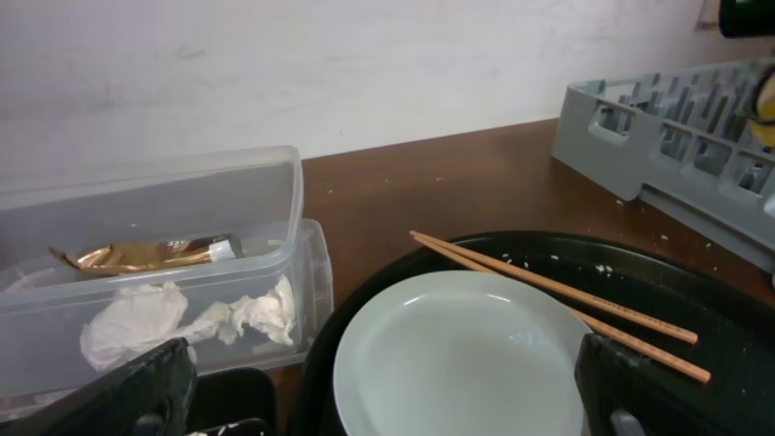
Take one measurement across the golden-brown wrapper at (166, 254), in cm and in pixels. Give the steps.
Physical size ≈ 16.6 cm
Opposite edges: (64, 263), (242, 248)
Apparent size = √((242 − 64)² + (263 − 248)²) = 179 px
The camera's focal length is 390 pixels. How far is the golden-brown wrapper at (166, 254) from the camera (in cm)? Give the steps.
Depth = focal length × physical size / apparent size = 390 × 16.6 / 179 = 36.2 cm
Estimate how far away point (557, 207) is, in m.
0.47
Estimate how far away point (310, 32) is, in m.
0.53
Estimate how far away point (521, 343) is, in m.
0.30
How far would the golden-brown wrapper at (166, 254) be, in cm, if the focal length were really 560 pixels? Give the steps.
Depth = focal length × physical size / apparent size = 560 × 16.6 / 179 = 51.9 cm
